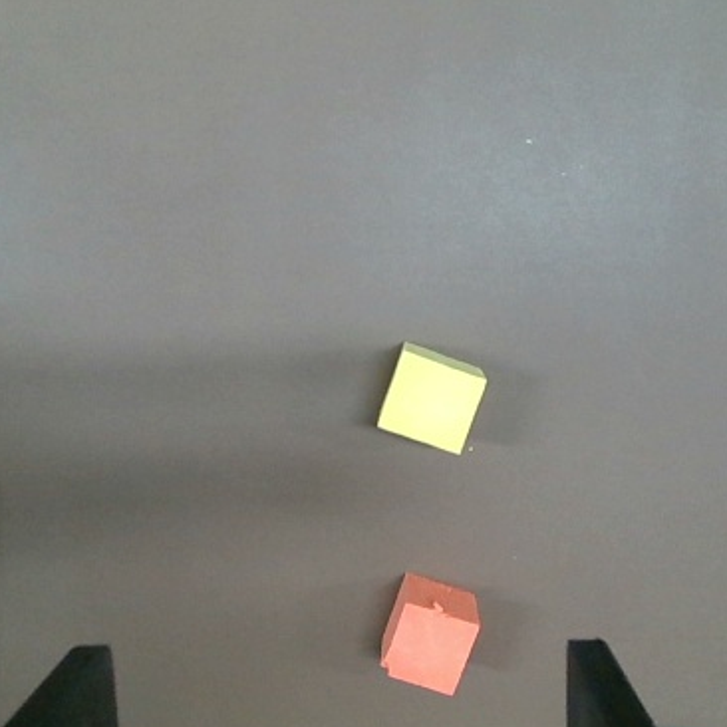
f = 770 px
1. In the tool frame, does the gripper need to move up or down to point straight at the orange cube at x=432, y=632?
Down
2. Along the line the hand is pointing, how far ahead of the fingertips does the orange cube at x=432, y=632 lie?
38.8 cm
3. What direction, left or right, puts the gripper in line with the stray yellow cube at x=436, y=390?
Right
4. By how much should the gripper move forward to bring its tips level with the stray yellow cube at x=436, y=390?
38.2 cm
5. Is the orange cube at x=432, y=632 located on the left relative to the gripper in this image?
No
